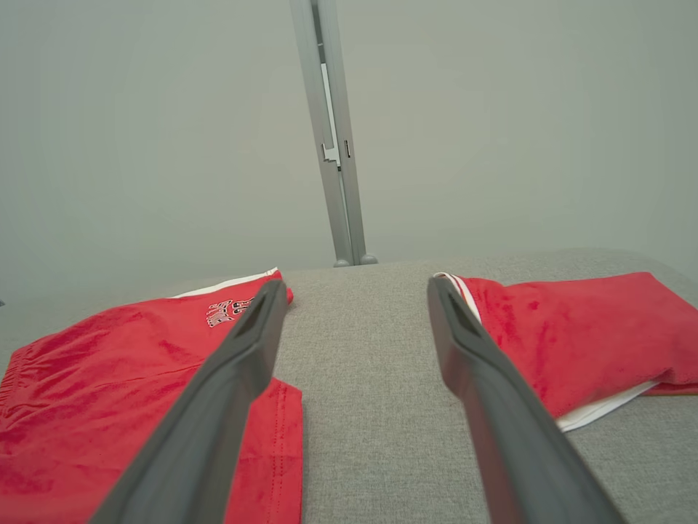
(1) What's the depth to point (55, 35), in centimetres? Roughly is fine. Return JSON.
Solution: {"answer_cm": 53}
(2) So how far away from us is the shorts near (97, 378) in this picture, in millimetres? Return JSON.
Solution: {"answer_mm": 297}
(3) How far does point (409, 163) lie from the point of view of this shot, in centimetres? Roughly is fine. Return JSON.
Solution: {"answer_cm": 62}
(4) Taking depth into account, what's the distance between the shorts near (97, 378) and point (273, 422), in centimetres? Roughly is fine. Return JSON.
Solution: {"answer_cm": 18}
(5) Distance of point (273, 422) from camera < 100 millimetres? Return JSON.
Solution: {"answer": false}
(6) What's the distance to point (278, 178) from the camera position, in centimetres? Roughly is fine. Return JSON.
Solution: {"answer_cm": 62}
